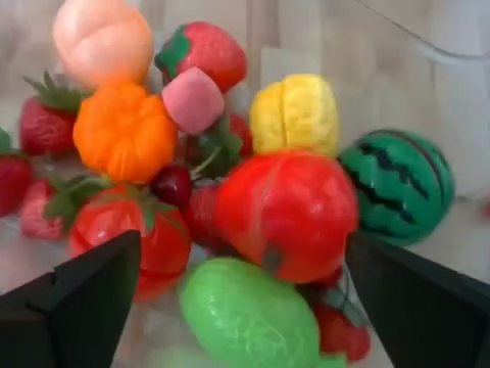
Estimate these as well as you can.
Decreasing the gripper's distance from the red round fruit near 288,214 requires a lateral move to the right.
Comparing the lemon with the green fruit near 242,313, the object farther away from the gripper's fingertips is the lemon.
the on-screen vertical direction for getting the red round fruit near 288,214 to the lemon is up
